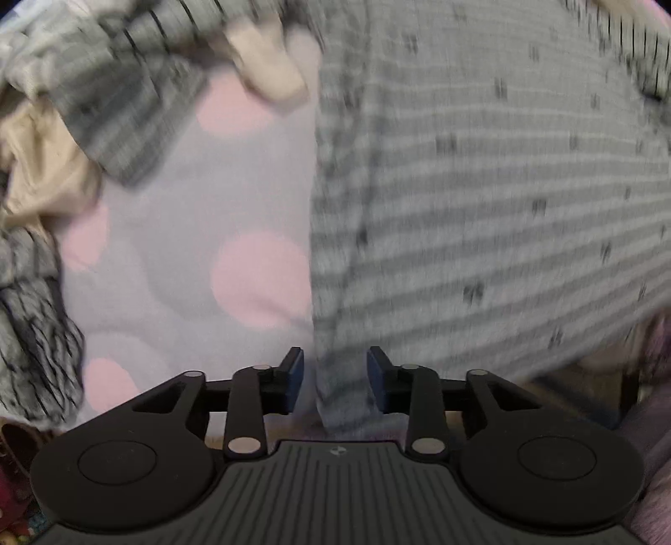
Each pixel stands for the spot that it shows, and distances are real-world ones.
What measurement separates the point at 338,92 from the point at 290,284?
148 millimetres

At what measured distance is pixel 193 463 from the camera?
0.05 meters

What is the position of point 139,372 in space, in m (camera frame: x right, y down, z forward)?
(-0.160, 0.076, 0.208)

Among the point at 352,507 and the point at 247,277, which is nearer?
the point at 352,507

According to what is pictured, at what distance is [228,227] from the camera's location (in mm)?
214

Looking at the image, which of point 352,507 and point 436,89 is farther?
point 436,89

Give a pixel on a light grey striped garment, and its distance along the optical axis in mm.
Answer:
(482, 188), 206 mm

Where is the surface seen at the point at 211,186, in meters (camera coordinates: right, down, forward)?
(-0.095, -0.070, 0.215)

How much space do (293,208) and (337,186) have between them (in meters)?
0.04

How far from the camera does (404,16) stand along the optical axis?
8.64 inches

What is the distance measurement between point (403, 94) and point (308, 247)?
0.14 metres

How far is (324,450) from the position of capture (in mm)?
61

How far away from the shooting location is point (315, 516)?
0.141 ft

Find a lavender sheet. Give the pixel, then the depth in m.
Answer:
[188,251], 0.212 m

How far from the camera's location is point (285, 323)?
212 mm

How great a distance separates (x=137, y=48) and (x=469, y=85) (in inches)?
11.37

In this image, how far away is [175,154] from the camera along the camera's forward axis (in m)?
0.21

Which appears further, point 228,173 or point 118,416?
point 228,173

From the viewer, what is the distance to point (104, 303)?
207mm
